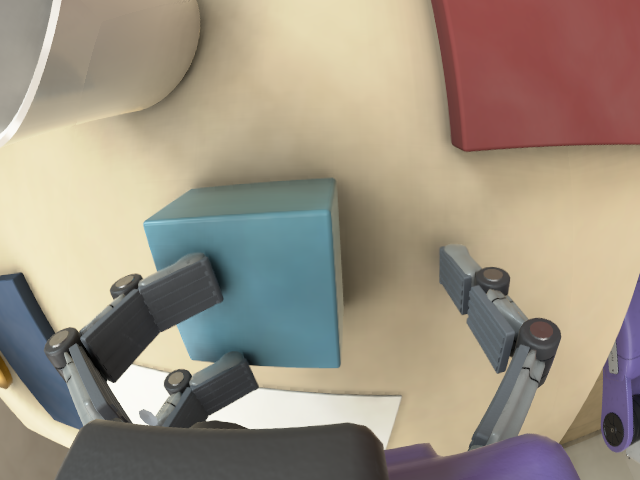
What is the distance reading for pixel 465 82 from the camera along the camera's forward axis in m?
0.114

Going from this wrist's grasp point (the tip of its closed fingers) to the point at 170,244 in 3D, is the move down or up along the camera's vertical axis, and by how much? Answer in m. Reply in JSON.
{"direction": "up", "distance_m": 0.022}

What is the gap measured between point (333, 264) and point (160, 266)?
0.248 feet

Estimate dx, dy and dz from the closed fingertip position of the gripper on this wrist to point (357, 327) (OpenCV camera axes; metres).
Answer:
(0.024, 0.031, 0.044)

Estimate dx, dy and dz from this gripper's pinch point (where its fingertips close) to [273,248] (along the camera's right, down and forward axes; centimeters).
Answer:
(-1.7, -2.1, -3.2)

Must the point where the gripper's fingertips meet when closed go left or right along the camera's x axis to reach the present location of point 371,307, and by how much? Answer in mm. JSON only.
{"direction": "right", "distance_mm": 32}

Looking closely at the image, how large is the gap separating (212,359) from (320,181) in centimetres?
10.5

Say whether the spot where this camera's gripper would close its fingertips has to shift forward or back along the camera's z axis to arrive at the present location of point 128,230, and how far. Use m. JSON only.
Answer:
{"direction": "forward", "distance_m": 0.029}

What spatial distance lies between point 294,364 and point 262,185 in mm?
88

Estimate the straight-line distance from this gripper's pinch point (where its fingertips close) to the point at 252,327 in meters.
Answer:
0.036

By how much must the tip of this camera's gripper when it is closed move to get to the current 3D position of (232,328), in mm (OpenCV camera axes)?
(-39, 17, -12)

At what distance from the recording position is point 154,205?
0.173 m

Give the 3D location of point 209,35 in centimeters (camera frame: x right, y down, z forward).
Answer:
(-5.5, -10.1, 13.1)

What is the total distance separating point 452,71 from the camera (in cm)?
11.7

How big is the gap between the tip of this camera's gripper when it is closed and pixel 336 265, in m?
0.025

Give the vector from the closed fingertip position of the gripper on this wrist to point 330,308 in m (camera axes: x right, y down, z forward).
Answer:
(0.005, 0.004, -0.022)

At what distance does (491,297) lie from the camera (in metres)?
0.105

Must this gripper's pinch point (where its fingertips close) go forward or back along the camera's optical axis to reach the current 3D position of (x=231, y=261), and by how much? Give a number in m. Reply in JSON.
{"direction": "back", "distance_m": 0.027}

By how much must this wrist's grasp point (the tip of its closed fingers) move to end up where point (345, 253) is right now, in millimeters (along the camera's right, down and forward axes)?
(15, -16, 23)

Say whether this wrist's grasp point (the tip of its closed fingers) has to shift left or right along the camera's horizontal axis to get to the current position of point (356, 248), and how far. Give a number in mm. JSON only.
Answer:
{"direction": "right", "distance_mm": 20}
